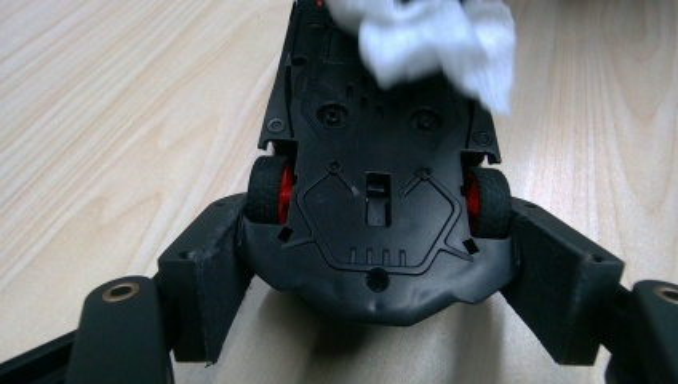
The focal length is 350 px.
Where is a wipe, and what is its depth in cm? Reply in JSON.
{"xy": [422, 36], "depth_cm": 7.7}
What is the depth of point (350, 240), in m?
0.075
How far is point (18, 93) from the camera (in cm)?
17.0
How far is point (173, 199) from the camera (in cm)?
13.2
